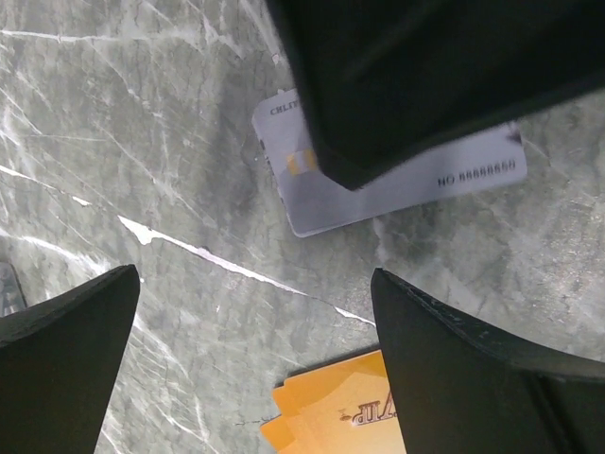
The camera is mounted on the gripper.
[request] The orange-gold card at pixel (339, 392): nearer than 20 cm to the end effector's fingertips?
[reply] Yep.
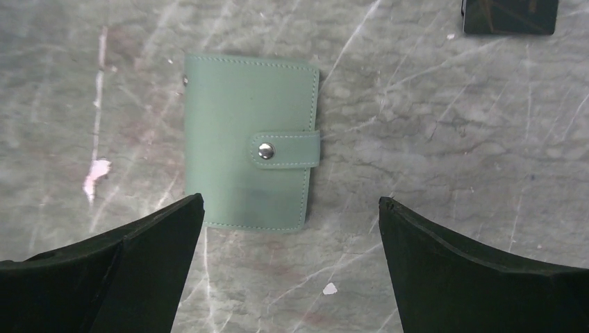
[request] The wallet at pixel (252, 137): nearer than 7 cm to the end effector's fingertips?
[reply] Yep.
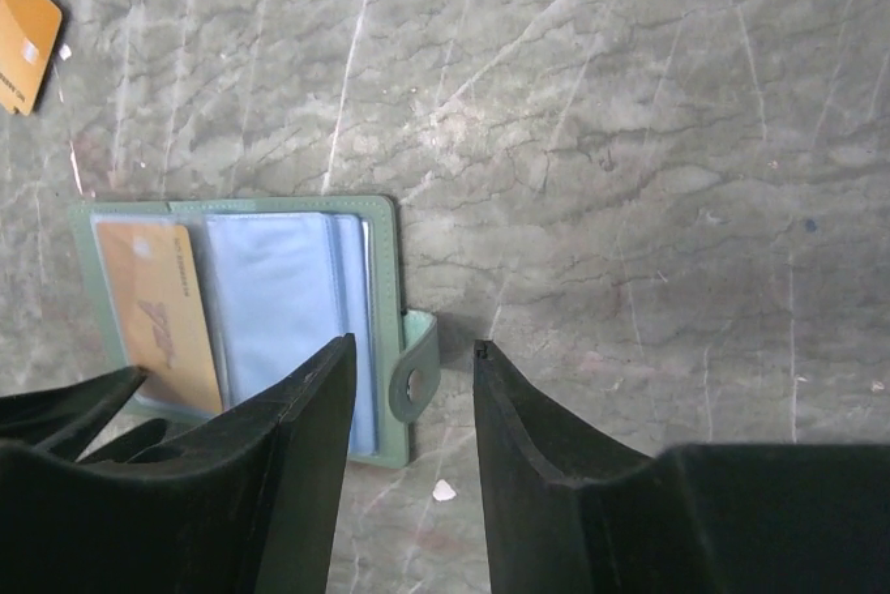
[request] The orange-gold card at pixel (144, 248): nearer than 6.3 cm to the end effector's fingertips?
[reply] Nope.
